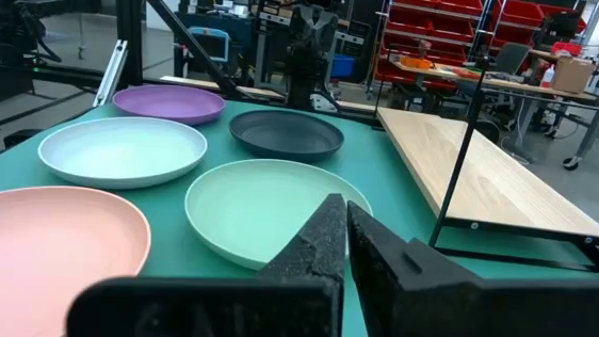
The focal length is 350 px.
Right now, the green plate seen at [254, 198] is 12in from the gripper tips.
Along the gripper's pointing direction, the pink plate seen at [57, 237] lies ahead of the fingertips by 6in.
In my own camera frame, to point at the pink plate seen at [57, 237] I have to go down.
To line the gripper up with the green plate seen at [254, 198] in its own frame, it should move 3in to the left and 6in down.
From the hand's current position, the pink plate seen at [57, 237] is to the left.
